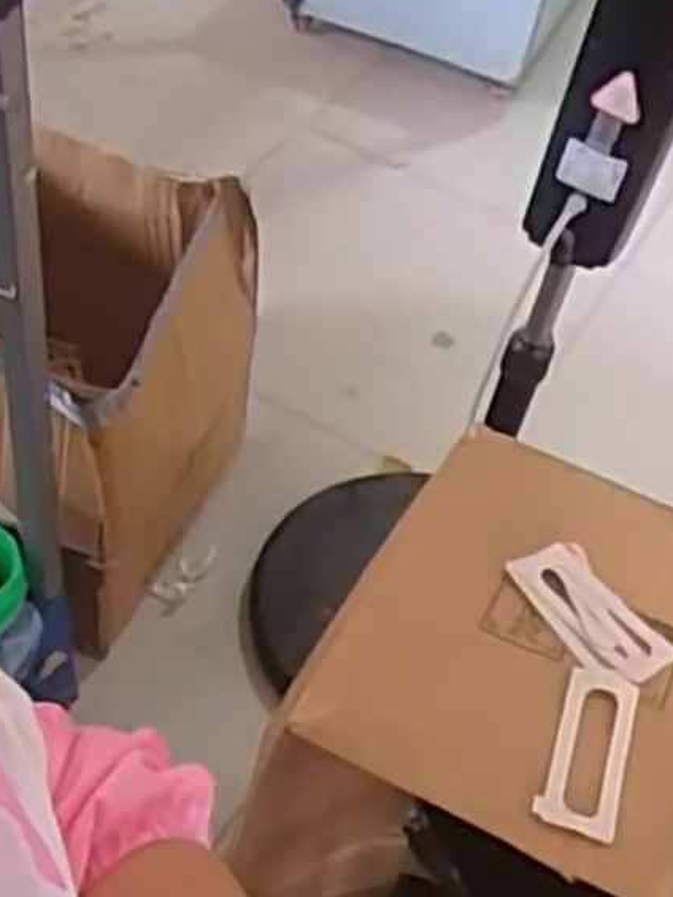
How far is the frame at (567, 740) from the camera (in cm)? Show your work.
Edge pixels: (616, 673), (569, 832)
True span ≈ 9.3 cm
Apparent span = sqrt((616 - 569)^2 + (832 - 673)^2) = 166 px
Focal length ≈ 1220 px
Depth = focal length * true span / apparent span = 1220 * 9.3 / 166 = 68.3 cm
